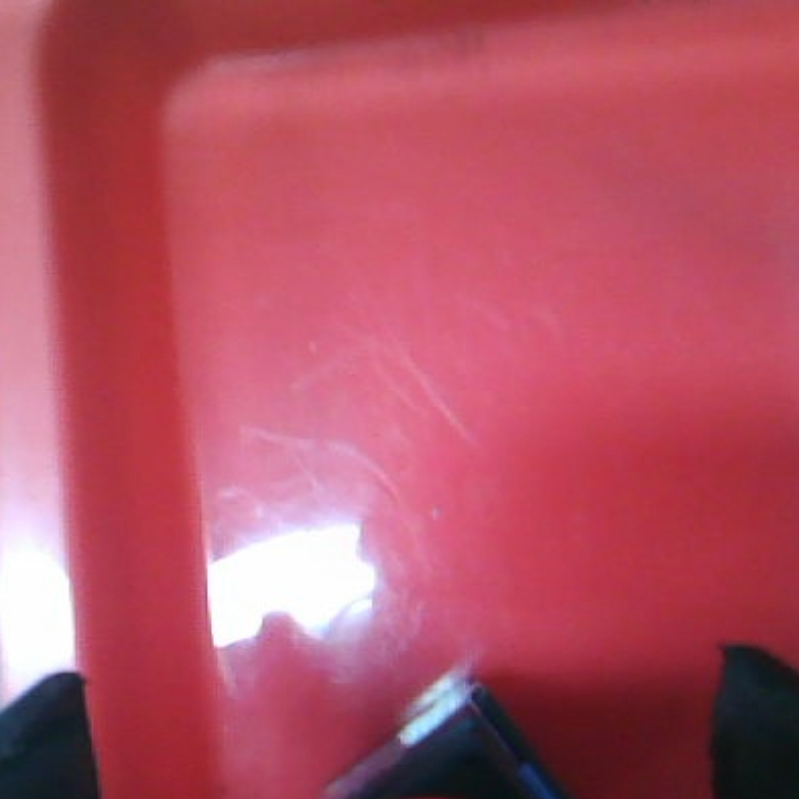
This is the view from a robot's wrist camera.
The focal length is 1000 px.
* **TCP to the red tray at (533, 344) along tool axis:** 7.9cm
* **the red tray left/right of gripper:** right
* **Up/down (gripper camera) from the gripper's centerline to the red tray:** up
